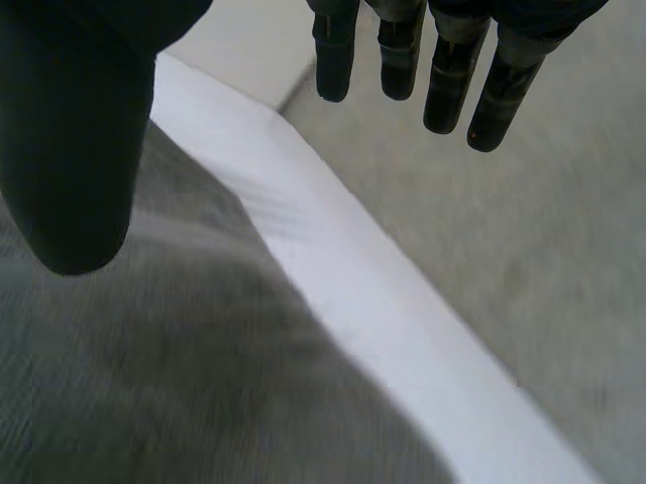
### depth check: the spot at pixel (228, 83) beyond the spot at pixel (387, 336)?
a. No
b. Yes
b

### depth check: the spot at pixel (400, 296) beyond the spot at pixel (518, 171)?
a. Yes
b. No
b

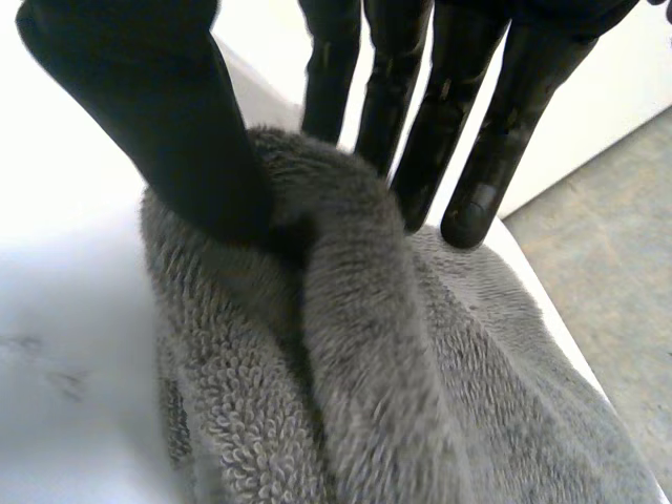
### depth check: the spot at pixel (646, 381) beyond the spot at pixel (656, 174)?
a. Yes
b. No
b

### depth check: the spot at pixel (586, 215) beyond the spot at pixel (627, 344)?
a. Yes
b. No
a

